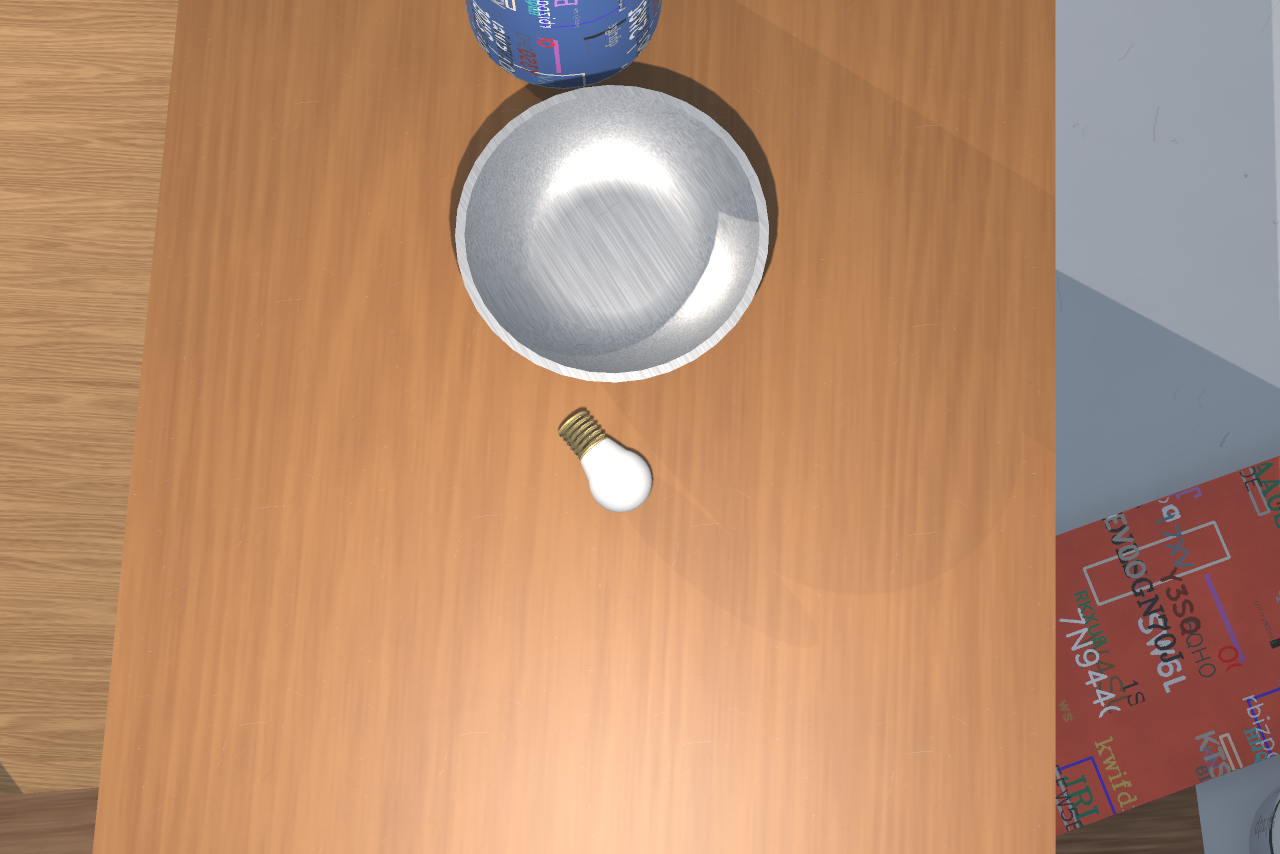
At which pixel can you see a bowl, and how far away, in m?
(612, 233), 0.770 m

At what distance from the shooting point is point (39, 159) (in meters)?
1.892

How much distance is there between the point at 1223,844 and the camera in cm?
111.8

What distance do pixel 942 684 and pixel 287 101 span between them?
29.0 cm

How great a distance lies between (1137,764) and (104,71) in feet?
3.723

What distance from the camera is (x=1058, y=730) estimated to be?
1121mm

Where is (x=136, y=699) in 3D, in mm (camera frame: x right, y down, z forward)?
(-158, 86, 737)

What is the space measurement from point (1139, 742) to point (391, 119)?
52.8cm

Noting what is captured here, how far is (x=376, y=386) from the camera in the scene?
76.2 cm

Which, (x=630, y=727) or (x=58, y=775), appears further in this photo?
(x=58, y=775)

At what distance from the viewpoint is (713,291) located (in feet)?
2.487

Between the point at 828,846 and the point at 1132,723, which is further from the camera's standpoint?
the point at 1132,723

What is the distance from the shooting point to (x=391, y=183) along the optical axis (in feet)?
2.557

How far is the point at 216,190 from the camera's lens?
30.68 inches

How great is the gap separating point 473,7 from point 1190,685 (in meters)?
0.552

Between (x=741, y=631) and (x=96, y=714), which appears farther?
(x=96, y=714)

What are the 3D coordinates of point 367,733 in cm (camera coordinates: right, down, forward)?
(-8.5, 9.6, 73.4)

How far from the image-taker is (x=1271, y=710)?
1.122 m
